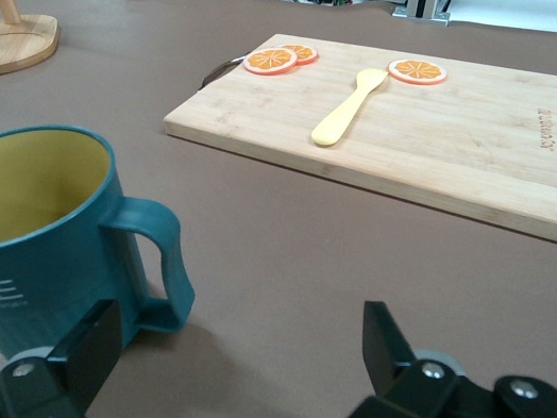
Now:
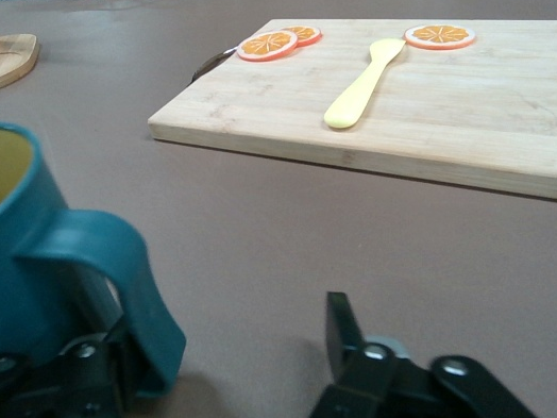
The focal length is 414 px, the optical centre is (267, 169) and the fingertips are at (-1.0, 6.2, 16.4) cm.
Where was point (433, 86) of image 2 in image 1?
[403, 117]
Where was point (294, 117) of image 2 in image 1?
[287, 130]
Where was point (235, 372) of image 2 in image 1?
[228, 324]
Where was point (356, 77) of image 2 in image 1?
[342, 100]
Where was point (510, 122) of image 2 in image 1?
[456, 156]
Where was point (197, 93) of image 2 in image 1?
[206, 98]
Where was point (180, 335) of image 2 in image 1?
[191, 290]
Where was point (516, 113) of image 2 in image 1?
[462, 148]
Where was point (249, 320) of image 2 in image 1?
[239, 287]
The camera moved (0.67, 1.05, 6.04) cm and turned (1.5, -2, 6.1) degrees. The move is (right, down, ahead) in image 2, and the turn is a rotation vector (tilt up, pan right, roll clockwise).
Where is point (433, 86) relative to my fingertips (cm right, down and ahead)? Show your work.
Match in image 1: (403, 117)
Lens distortion: small
Corrected for the turn = (403, 117) rotated by (-1.5, 2, -6.1) degrees = (413, 112)
Shift in y = 112 - 86 = 26 px
Pixels from centre = 112 - 169 = -57 px
Depth = (focal length · move down - pixels from centre · move ahead) / shift = (414 · 1.05 - (-57) · 6.04) / 26 = (434.7 - (-344.28)) / 26 = 778.98 / 26 = 30.0 cm
Right of the camera = (x - centre x) · depth / focal length = (433 - 267) · 30.0 / 414 = 12.0 cm
Down from the camera = (y - centre y) · depth / focal length = (86 - 169) · 30.0 / 414 = -6.0 cm
Offset = (right, down, depth) - fingertips = (12.0, -6.0, 30.0) - (-1.0, 6.2, 16.4) = (13.0, -12.2, 13.6) cm
Would closing now pinch that exact spot? no
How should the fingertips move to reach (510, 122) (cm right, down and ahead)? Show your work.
Match in image 1: (456, 156)
Lens distortion: small
Corrected for the turn = (456, 156) rotated by (-1.5, 2, -6.1) degrees = (472, 146)
Shift in x = 472 - 510 = -38 px
Pixels from centre = 472 - 267 = 205 px
Depth = (focal length · move right - pixels from centre · move ahead) / shift = (414 · 0.67 - 205 · 6.04) / (-38) = (277.38 - 1238.2) / (-38) = -960.82 / (-38) = 25.3 cm
Right of the camera ≈ 15.0 cm
Down from the camera ≈ -2.9 cm
Offset = (right, down, depth) - fingertips = (15.0, -2.9, 25.3) - (-1.0, 6.2, 16.4) = (16.0, -9.1, 8.9) cm
Would closing now pinch that exact spot? no
